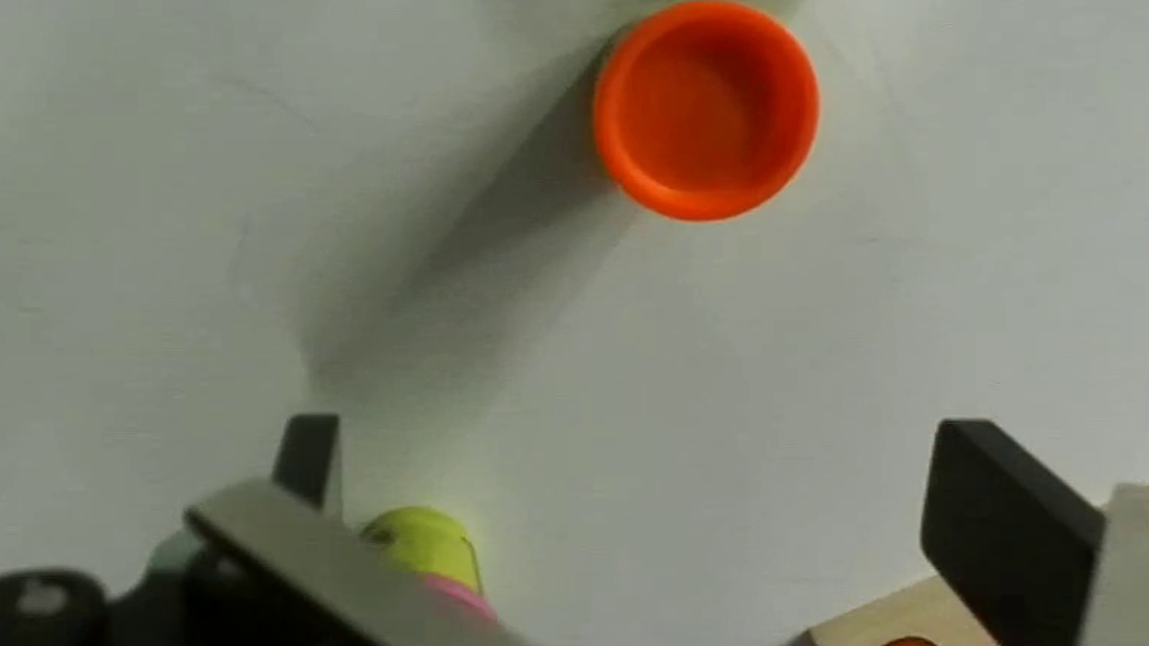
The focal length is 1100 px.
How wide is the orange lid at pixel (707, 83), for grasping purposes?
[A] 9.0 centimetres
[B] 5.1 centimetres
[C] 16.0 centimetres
[B]

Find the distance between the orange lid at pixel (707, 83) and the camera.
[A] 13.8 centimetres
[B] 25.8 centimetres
[B]

